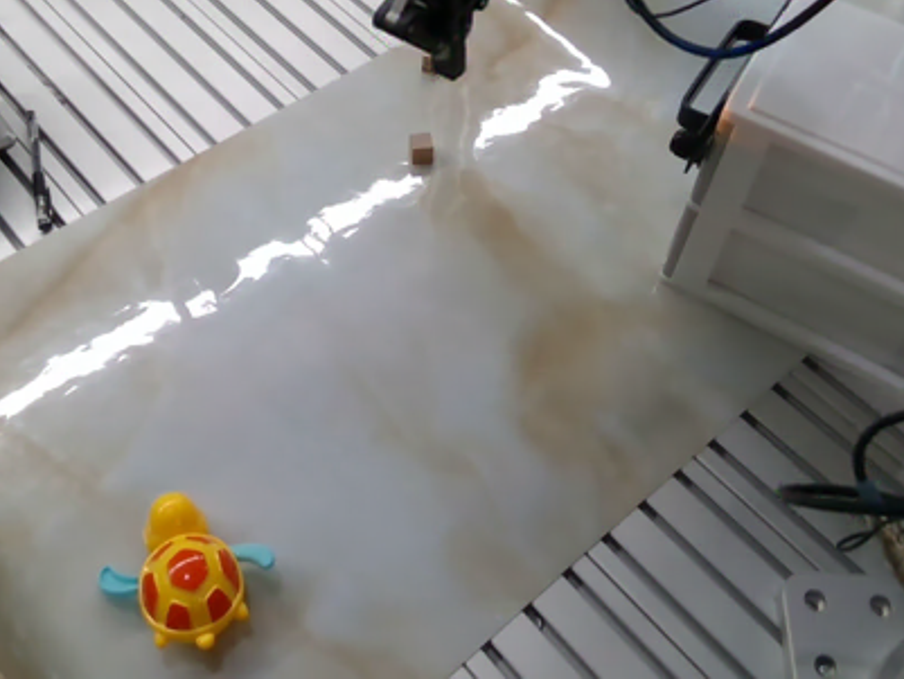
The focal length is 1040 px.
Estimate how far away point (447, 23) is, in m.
0.70
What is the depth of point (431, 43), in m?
0.69
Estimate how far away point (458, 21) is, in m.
0.72
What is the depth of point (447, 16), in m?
0.69
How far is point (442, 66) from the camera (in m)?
0.74
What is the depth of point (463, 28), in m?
0.72
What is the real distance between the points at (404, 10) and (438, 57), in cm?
7.6
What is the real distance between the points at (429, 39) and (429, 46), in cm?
0.6
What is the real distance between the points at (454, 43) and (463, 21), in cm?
1.7
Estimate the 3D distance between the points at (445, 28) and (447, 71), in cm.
4.4
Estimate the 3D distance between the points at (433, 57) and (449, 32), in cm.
3.2
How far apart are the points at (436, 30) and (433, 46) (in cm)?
1.4
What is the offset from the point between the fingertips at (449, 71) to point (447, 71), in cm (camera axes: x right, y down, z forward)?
-0.2, 0.3, -1.6
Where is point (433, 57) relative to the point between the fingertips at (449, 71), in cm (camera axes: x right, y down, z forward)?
-1.2, -0.5, -2.2
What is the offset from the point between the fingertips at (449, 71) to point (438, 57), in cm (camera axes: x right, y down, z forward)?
-0.9, -0.5, -2.5
